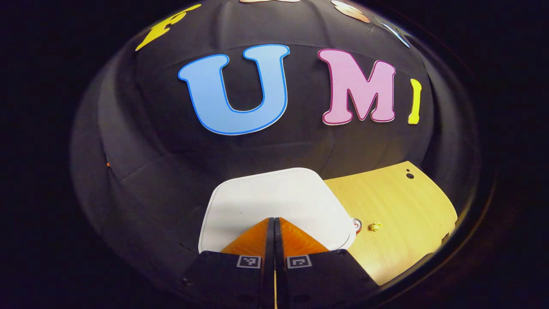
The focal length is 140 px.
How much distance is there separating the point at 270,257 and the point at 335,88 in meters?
0.48

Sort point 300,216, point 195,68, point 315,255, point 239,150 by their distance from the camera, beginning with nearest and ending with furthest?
point 315,255
point 300,216
point 195,68
point 239,150

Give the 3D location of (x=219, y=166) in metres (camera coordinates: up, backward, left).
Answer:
(-0.040, -0.540, 0.230)

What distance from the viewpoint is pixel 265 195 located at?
240mm

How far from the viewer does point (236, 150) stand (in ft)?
1.63

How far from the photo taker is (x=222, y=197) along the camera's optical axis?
0.827 ft

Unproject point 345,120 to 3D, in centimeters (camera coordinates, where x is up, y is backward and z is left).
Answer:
(15.4, -42.9, -25.7)

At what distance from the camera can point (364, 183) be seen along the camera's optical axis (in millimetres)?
565

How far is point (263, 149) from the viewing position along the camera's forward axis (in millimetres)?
503

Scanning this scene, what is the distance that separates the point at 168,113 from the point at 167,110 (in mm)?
12

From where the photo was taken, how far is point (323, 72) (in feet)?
1.09

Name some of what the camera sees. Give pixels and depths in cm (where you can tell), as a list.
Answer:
- light wooden table [399, 201]
- small yellow crumpled paper [376, 226]: 32.1 cm

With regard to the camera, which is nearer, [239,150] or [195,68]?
[195,68]

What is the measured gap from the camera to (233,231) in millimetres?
166

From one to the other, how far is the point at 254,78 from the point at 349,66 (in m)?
0.32

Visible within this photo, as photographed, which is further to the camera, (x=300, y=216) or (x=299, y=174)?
(x=299, y=174)

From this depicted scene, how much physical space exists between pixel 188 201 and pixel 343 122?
33.15 inches

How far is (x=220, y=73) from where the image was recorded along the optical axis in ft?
1.02
